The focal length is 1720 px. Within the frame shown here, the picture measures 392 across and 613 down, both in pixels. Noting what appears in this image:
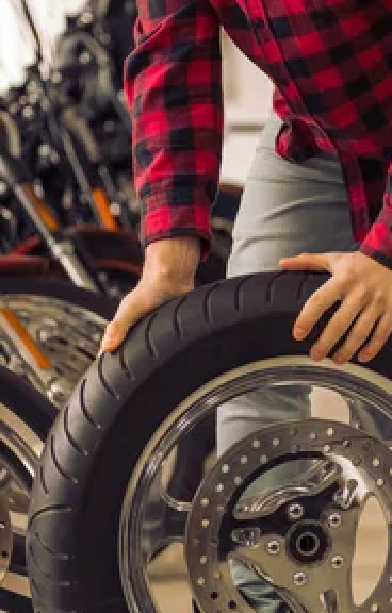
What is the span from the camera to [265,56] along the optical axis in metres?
2.23

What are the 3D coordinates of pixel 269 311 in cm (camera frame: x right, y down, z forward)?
(9, 1, 210)

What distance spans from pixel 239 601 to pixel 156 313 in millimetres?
369

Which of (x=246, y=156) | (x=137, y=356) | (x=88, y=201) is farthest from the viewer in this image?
(x=246, y=156)

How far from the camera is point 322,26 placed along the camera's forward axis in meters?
2.15

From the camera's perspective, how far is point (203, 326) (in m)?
2.10

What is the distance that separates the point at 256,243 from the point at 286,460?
1.24 feet

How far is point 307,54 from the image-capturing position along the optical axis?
2.18 metres

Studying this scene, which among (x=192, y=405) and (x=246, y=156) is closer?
(x=192, y=405)

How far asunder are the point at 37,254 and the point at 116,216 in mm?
794

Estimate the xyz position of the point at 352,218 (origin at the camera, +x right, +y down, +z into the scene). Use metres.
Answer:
(0.22, -0.12, 2.38)

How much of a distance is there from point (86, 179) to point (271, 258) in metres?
2.47

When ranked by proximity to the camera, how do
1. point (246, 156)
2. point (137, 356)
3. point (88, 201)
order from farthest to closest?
point (246, 156)
point (88, 201)
point (137, 356)

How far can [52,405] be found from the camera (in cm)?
245

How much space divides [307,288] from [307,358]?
0.09 m

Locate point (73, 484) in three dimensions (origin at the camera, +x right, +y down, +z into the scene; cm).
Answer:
(-15, 21, 208)

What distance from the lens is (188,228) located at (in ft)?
7.54

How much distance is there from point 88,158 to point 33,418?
2.50 meters

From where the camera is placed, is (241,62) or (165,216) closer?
(165,216)

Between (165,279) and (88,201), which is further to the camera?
(88,201)

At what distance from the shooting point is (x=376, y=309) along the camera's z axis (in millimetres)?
2072

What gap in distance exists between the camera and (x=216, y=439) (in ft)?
7.55

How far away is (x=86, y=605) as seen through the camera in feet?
6.79
